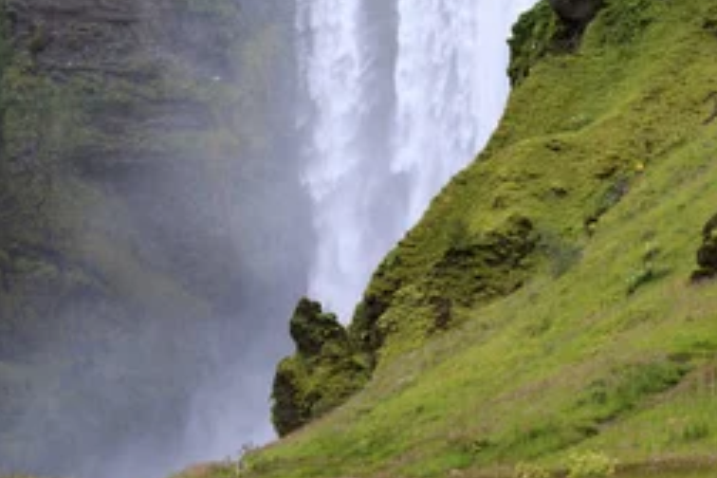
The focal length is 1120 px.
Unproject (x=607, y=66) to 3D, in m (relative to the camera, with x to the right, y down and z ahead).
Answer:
(12.33, -8.39, 56.52)

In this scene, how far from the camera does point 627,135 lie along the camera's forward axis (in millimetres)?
51029

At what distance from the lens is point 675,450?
24261mm

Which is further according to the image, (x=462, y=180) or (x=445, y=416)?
(x=462, y=180)

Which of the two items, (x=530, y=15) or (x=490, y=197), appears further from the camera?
(x=530, y=15)

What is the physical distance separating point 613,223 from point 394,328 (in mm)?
10833

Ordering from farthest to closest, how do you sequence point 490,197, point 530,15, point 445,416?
point 530,15 > point 490,197 > point 445,416

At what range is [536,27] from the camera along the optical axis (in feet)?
208

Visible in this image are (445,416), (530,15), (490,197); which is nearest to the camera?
(445,416)

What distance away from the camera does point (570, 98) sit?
56108 mm

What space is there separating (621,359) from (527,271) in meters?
17.0

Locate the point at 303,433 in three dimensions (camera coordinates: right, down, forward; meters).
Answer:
(-1.99, 7.01, 39.64)

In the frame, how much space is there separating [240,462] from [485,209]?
718 inches

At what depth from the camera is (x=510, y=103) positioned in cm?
5842

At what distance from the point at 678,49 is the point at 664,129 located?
17.7 ft

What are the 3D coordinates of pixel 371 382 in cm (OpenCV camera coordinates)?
(53, 587, 4509)

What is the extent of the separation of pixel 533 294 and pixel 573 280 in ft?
8.99

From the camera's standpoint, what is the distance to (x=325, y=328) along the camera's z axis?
5221 cm

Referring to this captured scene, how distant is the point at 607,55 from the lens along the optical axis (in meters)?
56.9

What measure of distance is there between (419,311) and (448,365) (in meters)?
9.08

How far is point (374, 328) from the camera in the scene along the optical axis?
51.0 m

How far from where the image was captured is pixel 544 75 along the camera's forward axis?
58.2 meters
